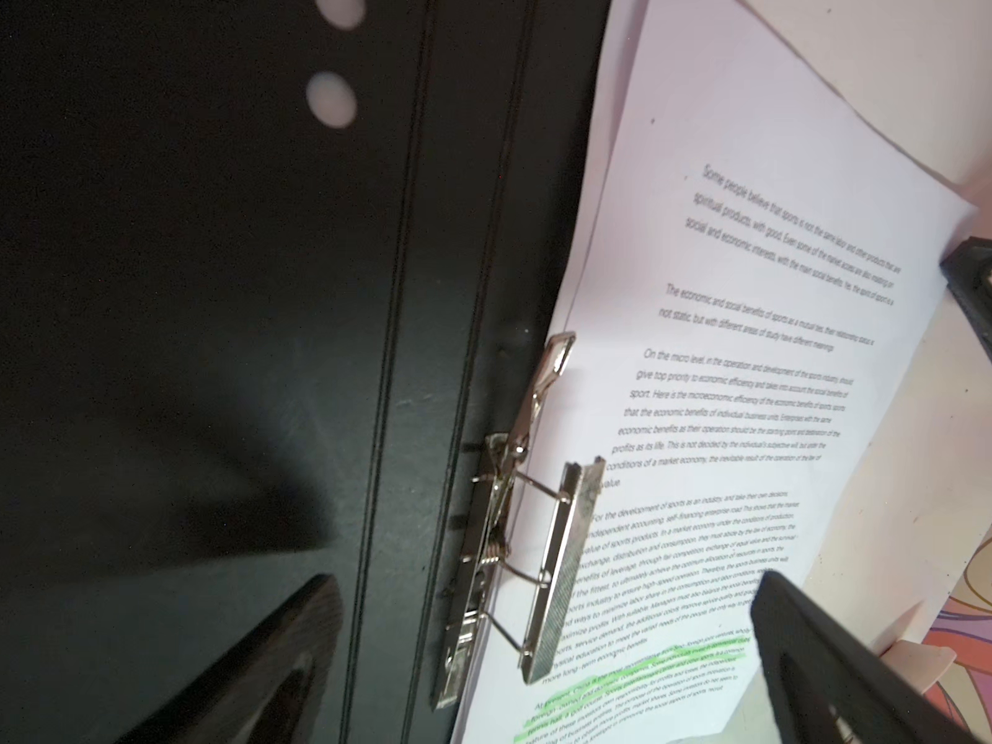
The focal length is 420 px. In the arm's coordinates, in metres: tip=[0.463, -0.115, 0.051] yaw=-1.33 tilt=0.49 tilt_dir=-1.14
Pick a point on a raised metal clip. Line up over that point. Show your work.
Raised metal clip: pixel (562, 553)
Where the gripper would land: (487, 522)
Gap right in the image ≈ 0.014 m
Gap up in the image ≈ -0.001 m
Image right, in the arm's axes = (cos(yaw), sin(yaw)) = (cos(-1.33), sin(-1.33)) = (0.238, -0.971)
Image up, in the arm's axes = (-sin(yaw), cos(yaw)) = (0.971, 0.238)
Move = gap right × image right + gap up × image up = 0.014 × (0.238, -0.971) + (-0.001) × (0.971, 0.238) = (0.002, -0.014) m
Target = tip + move = (0.463, -0.115) + (0.002, -0.014) = (0.465, -0.129) m
Distance to move = √(0.002² + (-0.014)²) = 0.014 m
Lined up already (within 0.02 m)? 0.014 < 0.02, so yes
